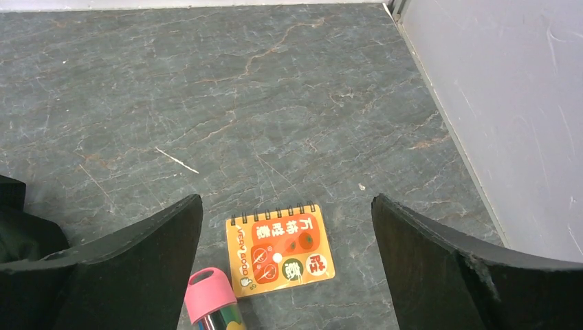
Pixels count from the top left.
Operator: is the orange spiral notebook close enough for the fingertips if they can only reach 9 cm?
1) No
2) Yes
Robot: 1) No
Operator: Should a helper move the pink-capped bottle left or right, as seen here, to put it in line with the gripper?
1) left
2) right
Robot: 2) right
